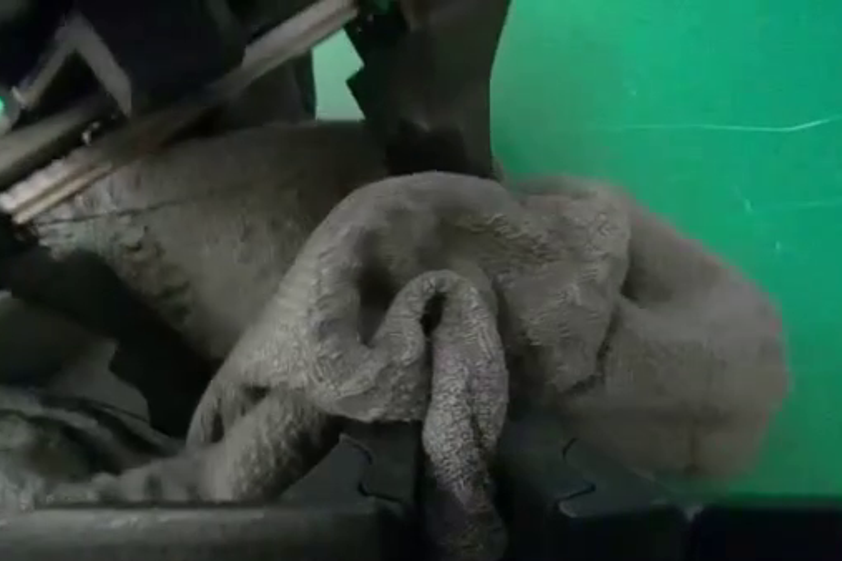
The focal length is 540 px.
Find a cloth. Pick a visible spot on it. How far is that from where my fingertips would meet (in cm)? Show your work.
Where the fingertips would meet: at (438, 398), depth: about 11.0 cm
Cloth: at (477, 299), depth: about 9.2 cm
Ahead = object depth - fingertip depth = 9.2 - 11.0 = -1.8 cm
Right of the fingertips: about 0.5 cm
Down from the fingertips: about -2.0 cm
Distance = sqrt(ahead^2 + right^2 + down^2) = sqrt((-1.8)^2 + 0.5^2 + (-2.0)^2) = 2.7 cm
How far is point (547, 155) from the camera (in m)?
0.164
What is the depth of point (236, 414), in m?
0.100
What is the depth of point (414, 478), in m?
0.065
